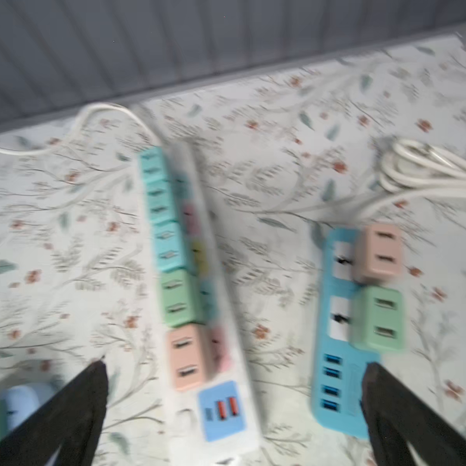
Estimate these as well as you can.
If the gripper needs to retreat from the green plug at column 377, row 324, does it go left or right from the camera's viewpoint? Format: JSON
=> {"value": "left"}
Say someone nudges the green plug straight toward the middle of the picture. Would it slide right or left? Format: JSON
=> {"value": "left"}
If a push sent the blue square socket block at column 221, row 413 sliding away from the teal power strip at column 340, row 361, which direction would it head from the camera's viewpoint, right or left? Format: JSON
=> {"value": "left"}
